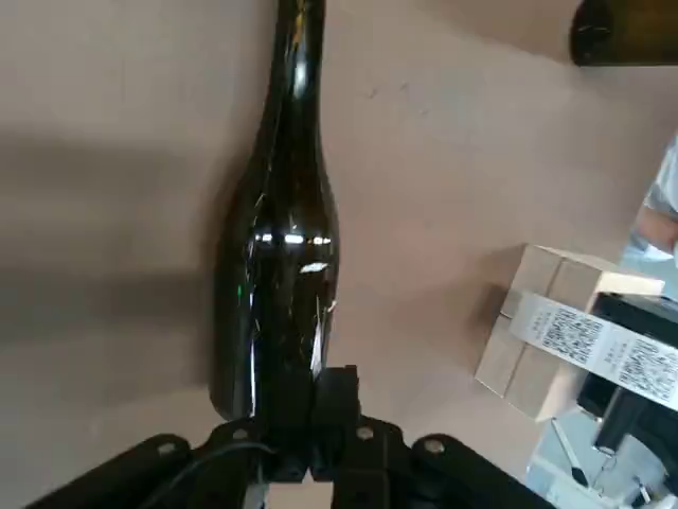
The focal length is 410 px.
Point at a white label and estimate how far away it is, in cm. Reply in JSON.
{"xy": [634, 361], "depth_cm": 38.0}
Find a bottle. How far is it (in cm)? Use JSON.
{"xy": [277, 267], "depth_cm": 25.0}
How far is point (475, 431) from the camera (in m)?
0.625
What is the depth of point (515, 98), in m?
0.418
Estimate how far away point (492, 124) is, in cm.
41.4
